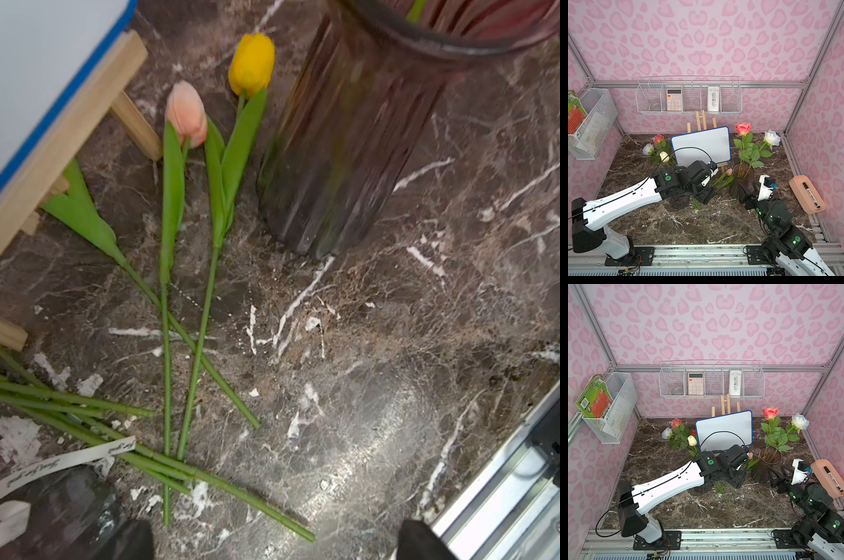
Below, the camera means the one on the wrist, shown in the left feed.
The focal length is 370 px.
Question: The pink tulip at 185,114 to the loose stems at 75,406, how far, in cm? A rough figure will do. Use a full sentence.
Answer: The real-world distance between the pink tulip at 185,114 and the loose stems at 75,406 is approximately 23 cm.

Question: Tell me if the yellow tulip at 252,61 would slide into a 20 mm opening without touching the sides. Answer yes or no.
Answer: No

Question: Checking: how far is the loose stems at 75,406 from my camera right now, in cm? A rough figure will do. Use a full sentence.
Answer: The loose stems at 75,406 has a depth from the camera of 29 cm.

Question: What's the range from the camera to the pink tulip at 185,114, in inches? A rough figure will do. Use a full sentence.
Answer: The camera sees the pink tulip at 185,114 at a depth of 11 in.

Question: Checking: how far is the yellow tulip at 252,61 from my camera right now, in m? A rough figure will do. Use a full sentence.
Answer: The yellow tulip at 252,61 sits 0.30 m from the camera.

